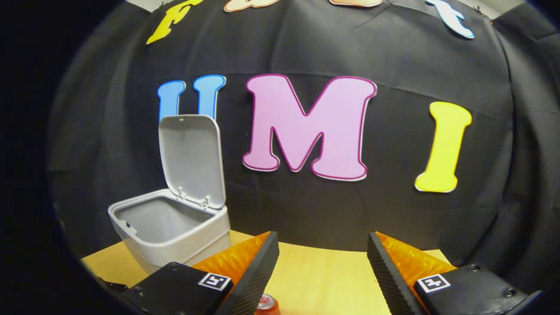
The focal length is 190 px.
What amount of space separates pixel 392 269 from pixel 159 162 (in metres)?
0.810

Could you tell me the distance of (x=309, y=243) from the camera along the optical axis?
22.12 inches

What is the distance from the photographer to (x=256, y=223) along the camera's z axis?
0.594 metres

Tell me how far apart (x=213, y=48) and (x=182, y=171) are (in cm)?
46.7

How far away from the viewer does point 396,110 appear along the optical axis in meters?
0.384

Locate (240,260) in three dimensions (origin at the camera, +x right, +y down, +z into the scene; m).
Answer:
(-0.028, 0.071, 0.099)

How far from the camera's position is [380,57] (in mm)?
376

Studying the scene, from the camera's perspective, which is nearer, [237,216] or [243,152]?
[243,152]

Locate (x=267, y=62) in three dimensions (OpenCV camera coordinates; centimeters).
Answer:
(-4.7, -29.5, 46.1)

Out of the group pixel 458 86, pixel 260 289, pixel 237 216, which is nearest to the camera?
pixel 260 289

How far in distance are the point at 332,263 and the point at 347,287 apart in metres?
0.121

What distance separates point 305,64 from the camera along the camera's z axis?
433 millimetres

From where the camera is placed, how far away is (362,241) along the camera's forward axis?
49.7 cm

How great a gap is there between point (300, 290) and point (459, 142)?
0.634 m

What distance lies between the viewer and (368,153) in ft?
1.379

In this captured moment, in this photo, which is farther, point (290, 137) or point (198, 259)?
point (290, 137)

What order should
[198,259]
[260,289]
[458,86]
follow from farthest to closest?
[458,86]
[198,259]
[260,289]

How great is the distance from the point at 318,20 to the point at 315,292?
855mm

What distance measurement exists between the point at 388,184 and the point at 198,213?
45.5cm

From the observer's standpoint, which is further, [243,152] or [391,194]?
[243,152]

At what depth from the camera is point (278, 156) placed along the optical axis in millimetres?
488

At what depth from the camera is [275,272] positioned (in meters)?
0.451

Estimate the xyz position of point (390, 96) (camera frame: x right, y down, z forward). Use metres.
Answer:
(0.262, -0.177, 0.383)
